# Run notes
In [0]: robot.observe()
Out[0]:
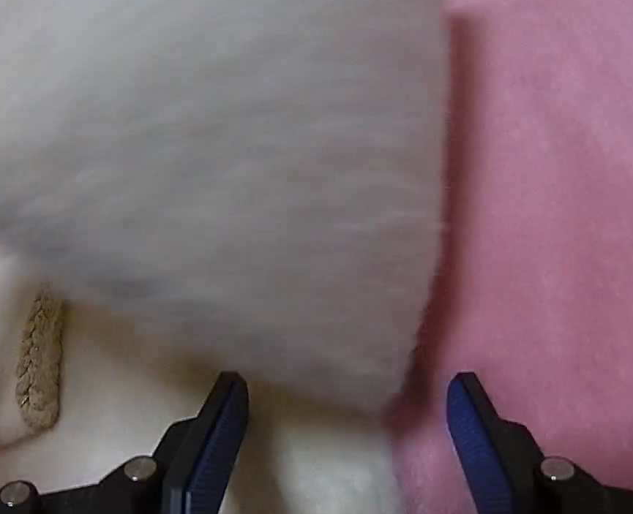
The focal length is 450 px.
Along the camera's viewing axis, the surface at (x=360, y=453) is 4 inches out.
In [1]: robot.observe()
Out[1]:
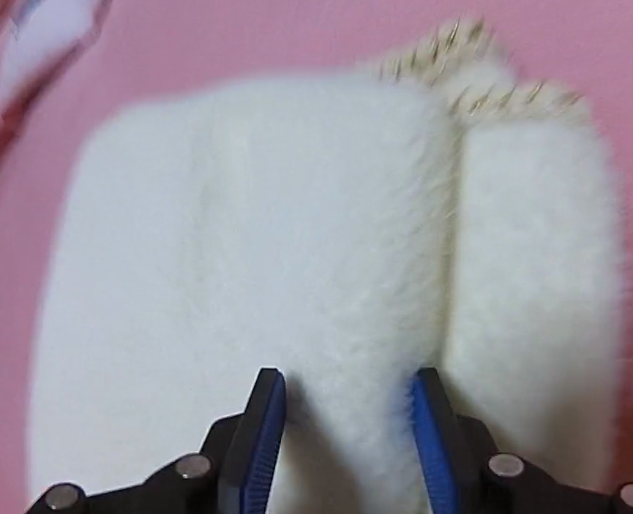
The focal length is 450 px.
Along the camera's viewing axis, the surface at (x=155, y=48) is 14 inches out.
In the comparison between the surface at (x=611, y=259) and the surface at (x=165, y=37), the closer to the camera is the surface at (x=611, y=259).
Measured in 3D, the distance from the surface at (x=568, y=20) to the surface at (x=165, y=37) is 14 inches.
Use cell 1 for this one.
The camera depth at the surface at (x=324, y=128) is 6 inches.
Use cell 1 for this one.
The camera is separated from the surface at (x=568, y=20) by 5 inches.
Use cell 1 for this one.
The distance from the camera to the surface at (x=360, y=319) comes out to 5 inches.
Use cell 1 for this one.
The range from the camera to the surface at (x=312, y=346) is 5 inches.
